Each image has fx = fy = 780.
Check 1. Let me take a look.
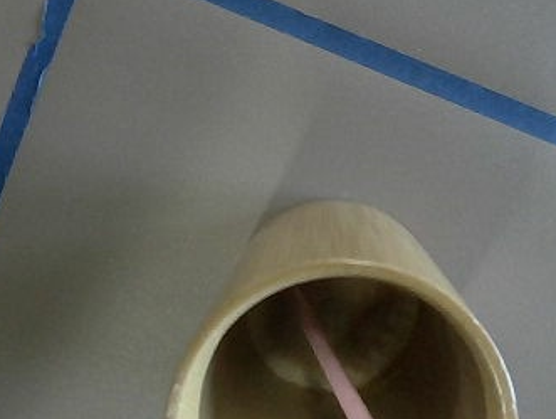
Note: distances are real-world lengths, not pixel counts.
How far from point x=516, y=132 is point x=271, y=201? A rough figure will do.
99 millimeters
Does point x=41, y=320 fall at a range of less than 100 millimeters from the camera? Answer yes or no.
No
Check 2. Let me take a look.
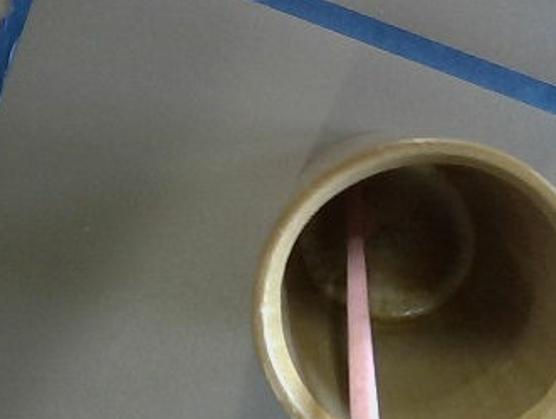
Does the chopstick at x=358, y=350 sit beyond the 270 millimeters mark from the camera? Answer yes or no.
No
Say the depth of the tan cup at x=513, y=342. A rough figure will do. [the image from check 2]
231 millimeters
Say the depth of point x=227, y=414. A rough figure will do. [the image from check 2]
324 millimeters
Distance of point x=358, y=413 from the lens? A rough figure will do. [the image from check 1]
218 millimeters
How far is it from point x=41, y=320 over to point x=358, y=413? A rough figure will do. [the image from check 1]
155 millimeters
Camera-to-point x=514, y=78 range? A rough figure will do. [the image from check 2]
301 millimeters
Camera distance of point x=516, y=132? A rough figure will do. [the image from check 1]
297 millimeters
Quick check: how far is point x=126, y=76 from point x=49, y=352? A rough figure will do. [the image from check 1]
115 millimeters
